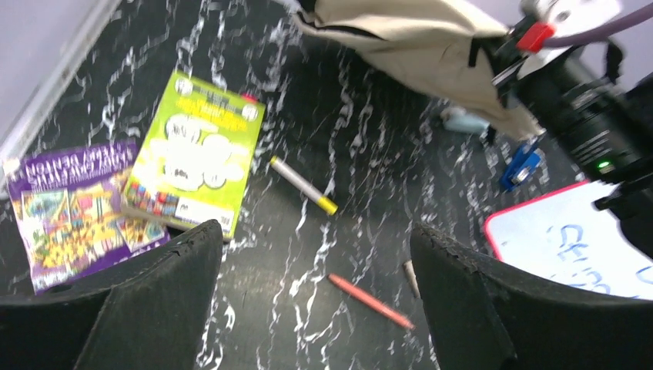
Camera-to-bag range? 35.8 cm
How about the green book, does it exceed 28 cm across? True or false? false
